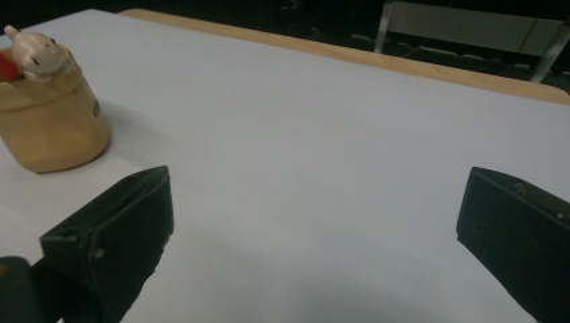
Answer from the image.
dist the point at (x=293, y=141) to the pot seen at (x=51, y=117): 0.189 meters
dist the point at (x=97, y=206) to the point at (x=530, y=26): 1.716 meters
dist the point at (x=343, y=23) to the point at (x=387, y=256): 1.770 meters
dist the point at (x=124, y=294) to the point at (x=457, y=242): 0.205 meters
